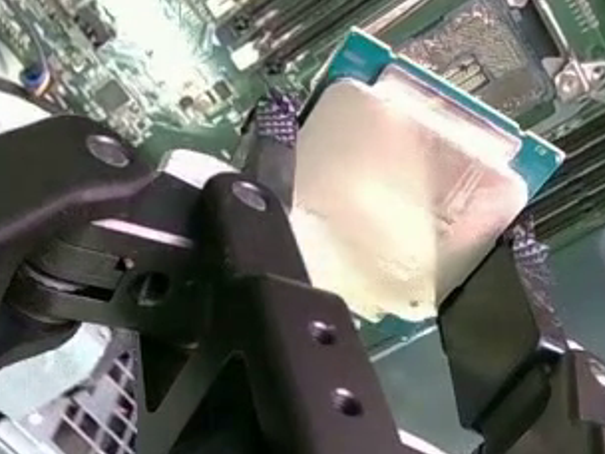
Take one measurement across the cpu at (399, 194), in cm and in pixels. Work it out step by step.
Actual size ≈ 4.2 cm
Endpoints: (299, 132), (486, 249)
Apparent size = √((486 - 299)² + (249 - 132)²) = 221 px
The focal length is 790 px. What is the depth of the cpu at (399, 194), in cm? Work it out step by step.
Depth = focal length · actual size / apparent size = 790 · 4.2 / 221 = 15.0 cm
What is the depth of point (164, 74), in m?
0.318
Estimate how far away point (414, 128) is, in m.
0.137
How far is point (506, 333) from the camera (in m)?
0.137
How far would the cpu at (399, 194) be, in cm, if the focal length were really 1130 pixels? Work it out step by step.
Depth = focal length · actual size / apparent size = 1130 · 4.2 / 221 = 21.5 cm
